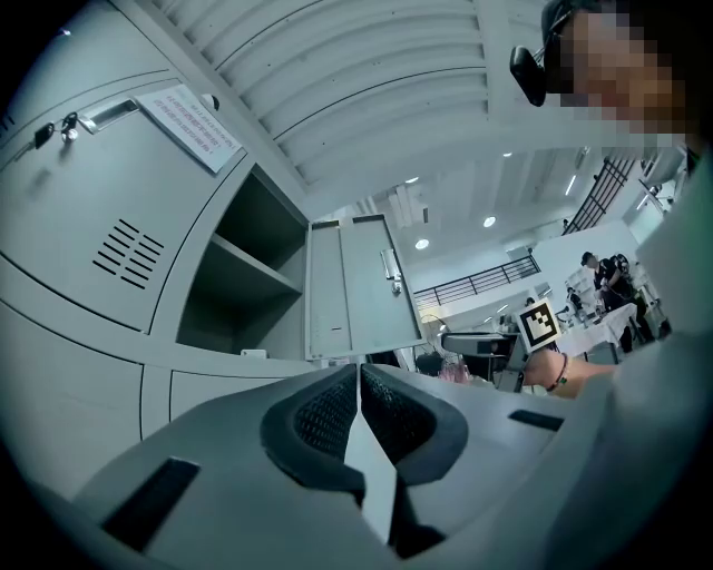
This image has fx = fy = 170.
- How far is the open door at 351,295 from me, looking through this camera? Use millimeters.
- 400 mm
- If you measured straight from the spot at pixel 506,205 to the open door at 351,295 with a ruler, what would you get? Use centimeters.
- 728.0 cm
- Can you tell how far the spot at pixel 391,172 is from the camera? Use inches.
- 45.9 in
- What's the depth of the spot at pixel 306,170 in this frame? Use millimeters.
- 1315 mm
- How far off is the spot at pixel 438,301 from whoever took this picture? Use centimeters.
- 580.3 cm
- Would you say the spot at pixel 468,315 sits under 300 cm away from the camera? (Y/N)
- N
